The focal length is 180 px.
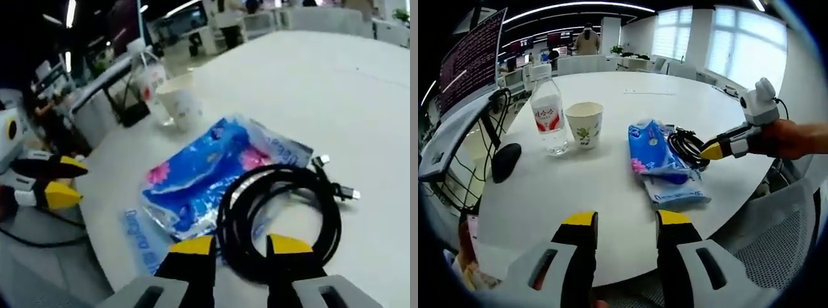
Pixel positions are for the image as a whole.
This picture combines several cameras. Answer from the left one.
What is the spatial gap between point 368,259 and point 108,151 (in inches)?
18.67

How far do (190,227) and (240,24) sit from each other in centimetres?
331.0

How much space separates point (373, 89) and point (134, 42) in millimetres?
450

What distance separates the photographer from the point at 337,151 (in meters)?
0.164

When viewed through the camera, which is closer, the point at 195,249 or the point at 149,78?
the point at 195,249

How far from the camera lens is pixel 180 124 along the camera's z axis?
29.3cm

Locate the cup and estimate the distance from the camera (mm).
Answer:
[180, 104], 261 mm

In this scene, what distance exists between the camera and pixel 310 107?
23.6 cm

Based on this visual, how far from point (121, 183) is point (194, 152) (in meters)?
0.148

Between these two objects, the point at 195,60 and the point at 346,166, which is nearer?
the point at 346,166

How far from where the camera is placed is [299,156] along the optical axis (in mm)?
161

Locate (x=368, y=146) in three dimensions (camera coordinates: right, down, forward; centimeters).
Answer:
(19.3, -1.0, 14.7)

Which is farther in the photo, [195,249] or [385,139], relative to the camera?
[385,139]

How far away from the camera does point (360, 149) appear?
0.494 ft

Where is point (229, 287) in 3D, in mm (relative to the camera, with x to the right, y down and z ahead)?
(15, 110, 117)

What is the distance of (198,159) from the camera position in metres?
0.208

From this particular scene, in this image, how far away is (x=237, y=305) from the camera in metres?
0.103

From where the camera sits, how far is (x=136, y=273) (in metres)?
0.153

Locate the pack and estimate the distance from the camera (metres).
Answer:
(201, 181), 0.172 metres

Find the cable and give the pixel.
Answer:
[282, 212]
